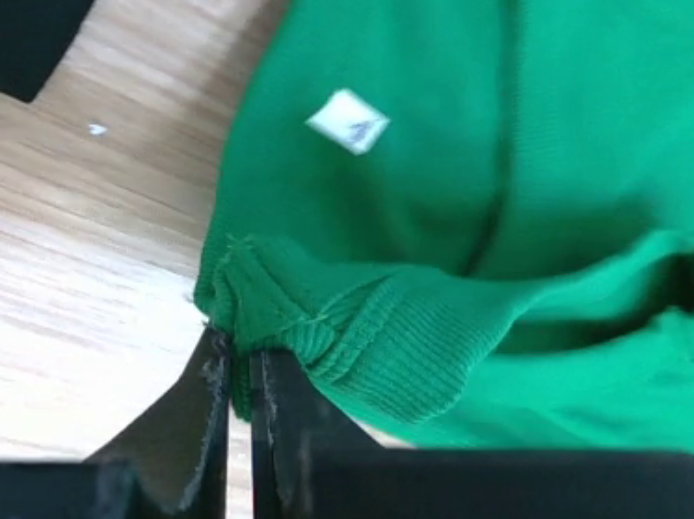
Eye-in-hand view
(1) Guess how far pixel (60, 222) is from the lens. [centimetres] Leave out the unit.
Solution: 17.8
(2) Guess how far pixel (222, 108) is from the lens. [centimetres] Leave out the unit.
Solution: 18.9
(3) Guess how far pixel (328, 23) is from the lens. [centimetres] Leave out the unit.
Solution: 19.1
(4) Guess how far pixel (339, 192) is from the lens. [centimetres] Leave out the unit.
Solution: 21.2
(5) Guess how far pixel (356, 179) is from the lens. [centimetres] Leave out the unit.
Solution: 21.3
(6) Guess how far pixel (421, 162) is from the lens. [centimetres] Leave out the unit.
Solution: 22.3
